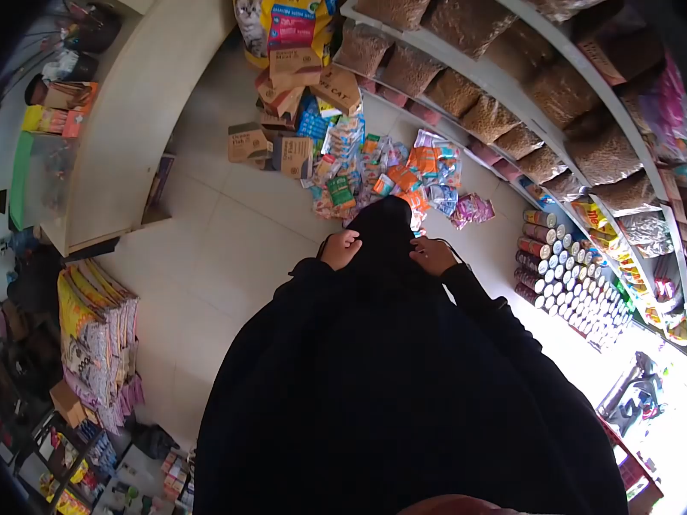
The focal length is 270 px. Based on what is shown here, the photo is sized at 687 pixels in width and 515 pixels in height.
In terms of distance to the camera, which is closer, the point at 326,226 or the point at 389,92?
the point at 389,92

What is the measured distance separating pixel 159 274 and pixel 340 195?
1.03 meters

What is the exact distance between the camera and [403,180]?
1063 mm

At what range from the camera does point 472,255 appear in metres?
1.20

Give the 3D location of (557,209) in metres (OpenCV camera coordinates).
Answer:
(0.957, -0.227, 0.893)

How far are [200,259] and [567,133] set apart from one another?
5.026ft

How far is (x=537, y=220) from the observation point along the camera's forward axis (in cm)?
100.9

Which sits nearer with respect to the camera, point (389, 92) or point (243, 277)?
point (389, 92)

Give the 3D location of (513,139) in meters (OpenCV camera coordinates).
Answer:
(0.537, -0.389, 0.664)

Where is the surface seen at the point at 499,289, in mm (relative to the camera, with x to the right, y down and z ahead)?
(799, 160, 1193)

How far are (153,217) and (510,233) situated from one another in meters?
1.85

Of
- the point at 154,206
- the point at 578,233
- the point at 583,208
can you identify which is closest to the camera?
the point at 583,208

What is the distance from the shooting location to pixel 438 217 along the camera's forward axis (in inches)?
45.14

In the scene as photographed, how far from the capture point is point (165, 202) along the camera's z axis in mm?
1115

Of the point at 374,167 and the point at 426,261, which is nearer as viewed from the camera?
the point at 426,261

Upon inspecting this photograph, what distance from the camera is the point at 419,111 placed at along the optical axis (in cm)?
89.2

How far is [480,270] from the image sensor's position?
3.941ft

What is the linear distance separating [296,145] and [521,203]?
108.7 cm

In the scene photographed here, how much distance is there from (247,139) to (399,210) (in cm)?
66.5

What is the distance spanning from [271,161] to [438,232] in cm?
80.2

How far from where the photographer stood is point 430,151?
3.463ft

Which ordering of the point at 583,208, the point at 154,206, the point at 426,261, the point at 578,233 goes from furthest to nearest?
the point at 154,206, the point at 578,233, the point at 583,208, the point at 426,261

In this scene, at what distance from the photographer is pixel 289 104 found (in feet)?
2.87
